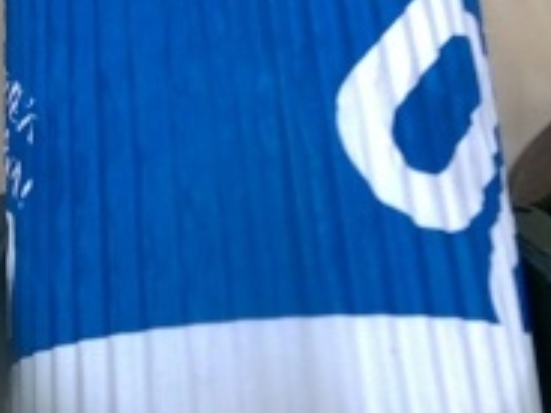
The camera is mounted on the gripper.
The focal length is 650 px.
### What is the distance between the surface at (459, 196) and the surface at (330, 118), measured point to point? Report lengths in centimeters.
approximately 1.6 cm

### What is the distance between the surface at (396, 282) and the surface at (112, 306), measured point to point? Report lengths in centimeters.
approximately 2.7 cm

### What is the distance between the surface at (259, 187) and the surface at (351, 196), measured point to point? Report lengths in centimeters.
approximately 0.9 cm

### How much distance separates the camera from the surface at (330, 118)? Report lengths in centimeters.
approximately 6.4 cm

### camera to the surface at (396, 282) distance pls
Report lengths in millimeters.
approximately 63 mm

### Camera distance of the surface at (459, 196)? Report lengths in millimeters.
approximately 69 mm

